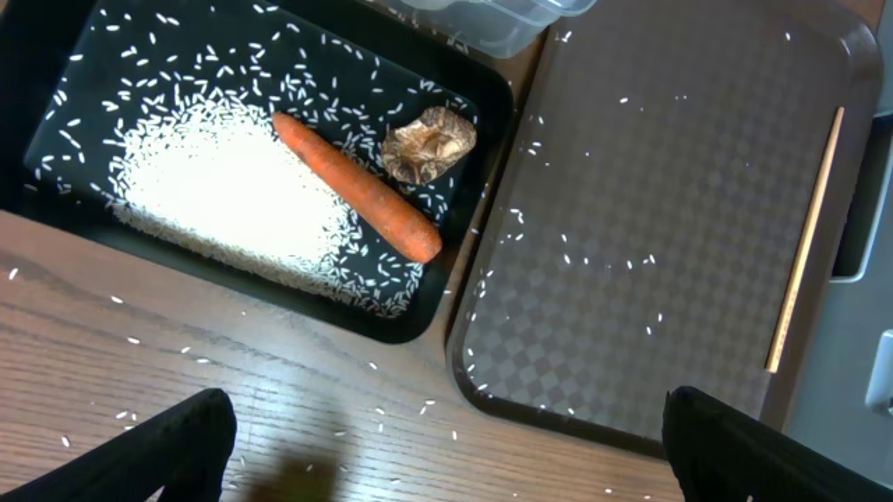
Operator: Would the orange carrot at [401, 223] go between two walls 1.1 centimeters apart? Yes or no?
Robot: No
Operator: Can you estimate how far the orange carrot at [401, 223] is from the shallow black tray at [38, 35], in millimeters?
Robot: approx 228 millimeters
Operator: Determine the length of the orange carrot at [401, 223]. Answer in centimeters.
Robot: 13.2 centimeters end to end.
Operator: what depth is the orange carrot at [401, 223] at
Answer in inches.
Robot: The camera is 11.4 inches from the orange carrot at [401, 223].
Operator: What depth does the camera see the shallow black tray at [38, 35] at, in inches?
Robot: Close to 9.9 inches.
